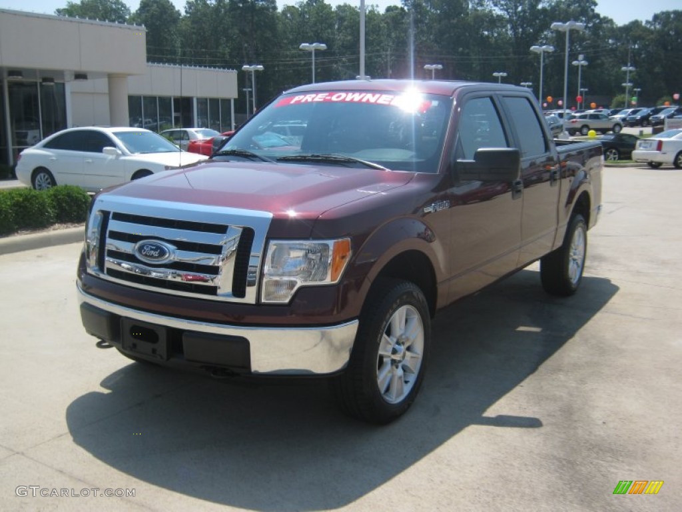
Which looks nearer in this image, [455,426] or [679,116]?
[455,426]

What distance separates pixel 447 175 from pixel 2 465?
3.04 metres

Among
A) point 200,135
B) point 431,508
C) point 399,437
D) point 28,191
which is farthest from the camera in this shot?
point 200,135

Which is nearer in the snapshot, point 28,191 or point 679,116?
point 28,191

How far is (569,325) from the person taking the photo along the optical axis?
6.07 metres

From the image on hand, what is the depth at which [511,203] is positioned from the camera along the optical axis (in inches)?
206

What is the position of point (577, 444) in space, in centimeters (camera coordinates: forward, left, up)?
(384, -132, -105)

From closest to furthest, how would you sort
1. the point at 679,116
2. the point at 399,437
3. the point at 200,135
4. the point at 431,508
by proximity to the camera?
1. the point at 431,508
2. the point at 399,437
3. the point at 200,135
4. the point at 679,116

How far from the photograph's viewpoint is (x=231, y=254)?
3.43 metres

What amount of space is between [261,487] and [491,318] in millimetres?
3512

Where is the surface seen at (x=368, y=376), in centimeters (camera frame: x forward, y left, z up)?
(368, -15, -64)

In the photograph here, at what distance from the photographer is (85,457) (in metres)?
3.60

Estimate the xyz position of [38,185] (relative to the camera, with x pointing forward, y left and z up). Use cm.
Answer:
(1431, 630, 146)

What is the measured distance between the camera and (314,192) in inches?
148

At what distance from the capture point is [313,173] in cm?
417

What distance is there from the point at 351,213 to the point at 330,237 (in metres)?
0.22

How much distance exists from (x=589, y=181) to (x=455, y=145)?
3.01 m

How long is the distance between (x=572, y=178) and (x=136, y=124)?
112ft

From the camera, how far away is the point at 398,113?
15.5 feet

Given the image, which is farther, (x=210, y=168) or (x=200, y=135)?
(x=200, y=135)

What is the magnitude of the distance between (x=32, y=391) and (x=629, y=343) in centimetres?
449

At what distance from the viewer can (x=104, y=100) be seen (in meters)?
32.2

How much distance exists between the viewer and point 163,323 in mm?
3561
